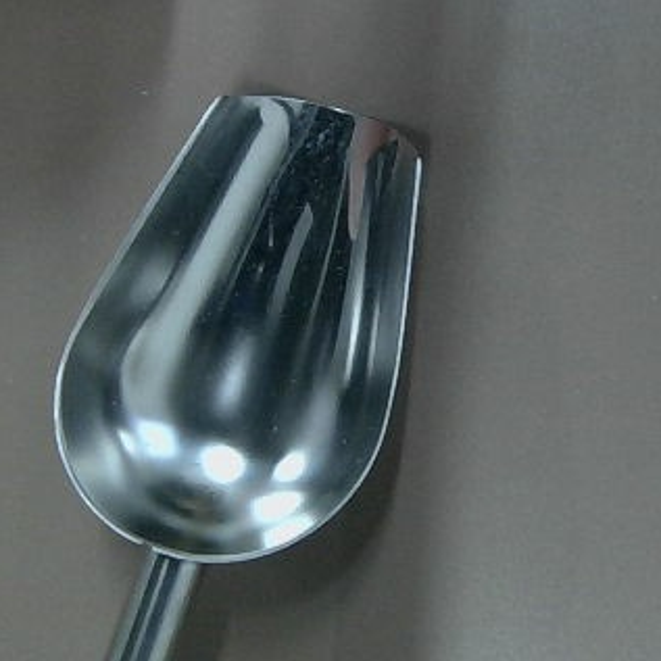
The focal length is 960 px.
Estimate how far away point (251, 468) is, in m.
0.295
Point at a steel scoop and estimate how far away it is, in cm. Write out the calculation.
Location: (228, 368)
Edge pixels: (56, 419), (357, 486)
Size in pixels = √((357 - 56)² + (486 - 419)²) = 308 px
Actual size ≈ 8.8 cm
Distance from the camera = focal length × actual size / size in pixels = 960 × 8.8 / 308 = 27.4 cm
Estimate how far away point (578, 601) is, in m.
0.310
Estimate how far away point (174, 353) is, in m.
0.293
